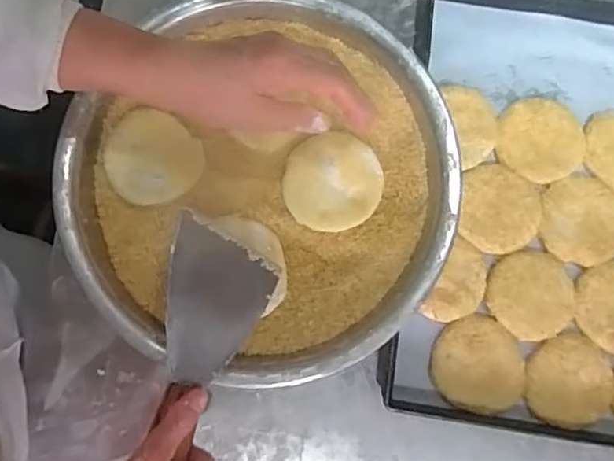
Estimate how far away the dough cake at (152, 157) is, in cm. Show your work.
Edge pixels: (98, 157), (205, 157)
Actual size ~ 9.2 cm
Size in the image = 205 - 98 = 107 px
Focal length ~ 590 px
Depth = focal length * actual size / size in the image = 590 * 9.2 / 107 = 50.7 cm
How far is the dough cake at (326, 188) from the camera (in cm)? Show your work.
Edge pixels: (280, 182), (384, 182)
Actual size ~ 9.0 cm
Size in the image = 384 - 280 = 104 px
Depth = focal length * actual size / size in the image = 590 * 9.0 / 104 = 51.1 cm
